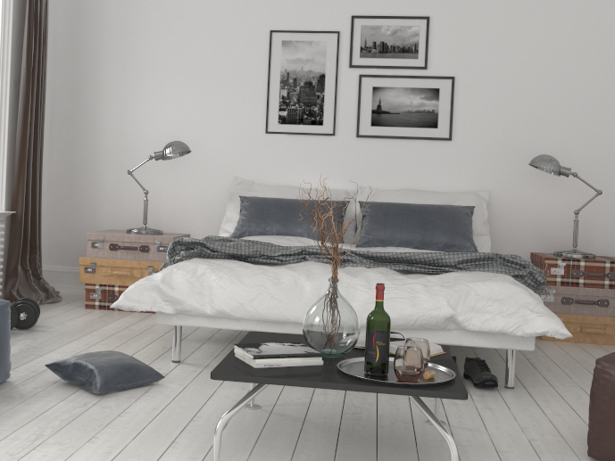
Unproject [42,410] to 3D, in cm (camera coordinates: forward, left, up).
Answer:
(311, 105, -71)

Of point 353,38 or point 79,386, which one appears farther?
point 353,38

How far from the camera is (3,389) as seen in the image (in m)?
3.38

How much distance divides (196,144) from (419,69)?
6.00 feet

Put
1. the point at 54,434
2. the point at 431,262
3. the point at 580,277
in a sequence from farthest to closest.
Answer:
the point at 580,277
the point at 431,262
the point at 54,434

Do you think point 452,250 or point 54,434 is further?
point 452,250

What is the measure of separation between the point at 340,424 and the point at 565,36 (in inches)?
153

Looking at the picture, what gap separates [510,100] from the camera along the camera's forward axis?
19.8 feet

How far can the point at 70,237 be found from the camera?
639 cm

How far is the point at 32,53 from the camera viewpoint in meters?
5.69

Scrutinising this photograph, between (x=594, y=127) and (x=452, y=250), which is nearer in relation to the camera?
(x=452, y=250)

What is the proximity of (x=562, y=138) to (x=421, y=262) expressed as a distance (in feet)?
7.63

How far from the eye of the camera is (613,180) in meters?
6.00

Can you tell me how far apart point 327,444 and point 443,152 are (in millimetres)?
3598

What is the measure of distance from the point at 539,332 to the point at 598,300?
1872 millimetres

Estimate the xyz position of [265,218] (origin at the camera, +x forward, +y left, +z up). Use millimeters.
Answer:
(5577, 297, 83)

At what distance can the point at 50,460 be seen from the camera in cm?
256

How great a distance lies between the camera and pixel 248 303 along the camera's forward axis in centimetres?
388

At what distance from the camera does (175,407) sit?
10.7 feet

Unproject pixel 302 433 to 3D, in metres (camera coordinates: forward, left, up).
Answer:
(3.02, 0.02, -0.77)

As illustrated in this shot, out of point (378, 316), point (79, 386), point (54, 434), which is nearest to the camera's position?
point (378, 316)

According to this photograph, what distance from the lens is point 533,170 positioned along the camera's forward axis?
604 centimetres

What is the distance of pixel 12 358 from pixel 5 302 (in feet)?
2.08
